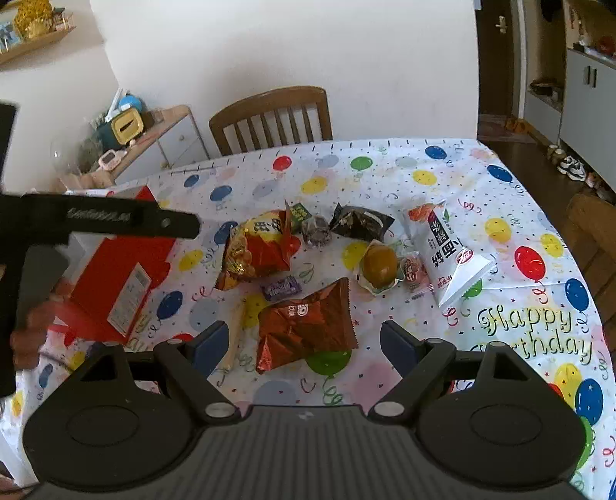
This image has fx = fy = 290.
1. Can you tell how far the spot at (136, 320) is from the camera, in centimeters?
33.2
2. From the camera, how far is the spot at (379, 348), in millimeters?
247
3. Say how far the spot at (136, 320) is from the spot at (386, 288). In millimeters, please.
316
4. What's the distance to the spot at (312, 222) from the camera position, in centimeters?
35.4
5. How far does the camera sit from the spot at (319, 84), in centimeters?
101.5
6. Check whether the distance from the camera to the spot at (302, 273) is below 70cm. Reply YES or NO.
YES
